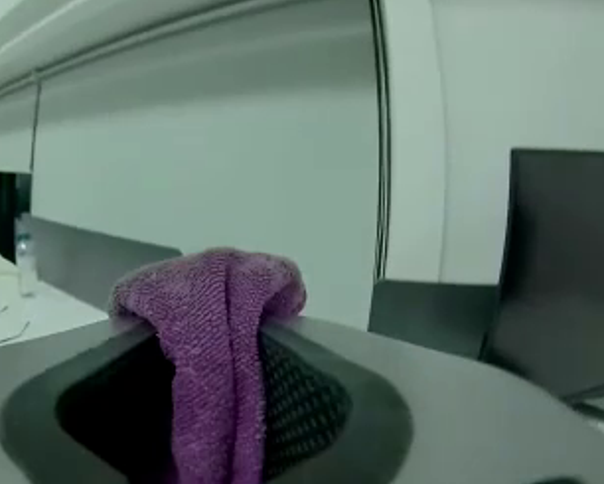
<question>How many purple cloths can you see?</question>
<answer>One</answer>
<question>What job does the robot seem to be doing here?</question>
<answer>Handling a cloth</answer>
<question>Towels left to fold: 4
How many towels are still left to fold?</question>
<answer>4 towels</answer>
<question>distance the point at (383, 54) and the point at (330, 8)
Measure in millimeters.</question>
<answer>219 millimetres</answer>
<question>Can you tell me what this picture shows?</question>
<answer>A purple towel-like cloth hangs over the gripper in front of the camera, in a room with pale walls, dark panels or screens, and a bottle on a white surface at the left.</answer>
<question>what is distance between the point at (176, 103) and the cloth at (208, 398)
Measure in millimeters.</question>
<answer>1048 millimetres</answer>
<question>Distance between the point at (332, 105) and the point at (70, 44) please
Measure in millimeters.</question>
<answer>1214 millimetres</answer>
